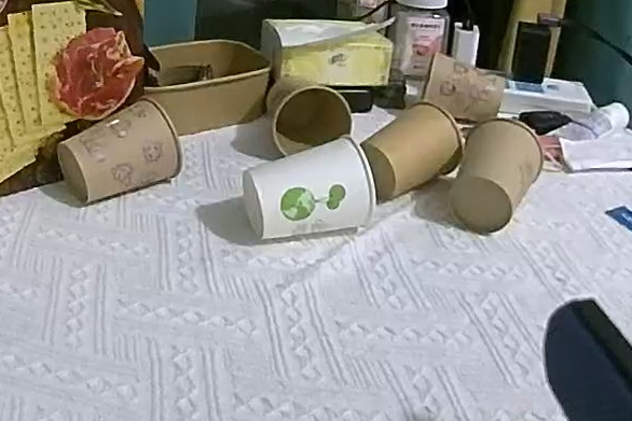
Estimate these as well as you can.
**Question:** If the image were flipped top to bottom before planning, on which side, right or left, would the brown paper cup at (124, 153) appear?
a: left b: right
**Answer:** a

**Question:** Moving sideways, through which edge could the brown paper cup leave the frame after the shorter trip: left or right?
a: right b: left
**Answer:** b

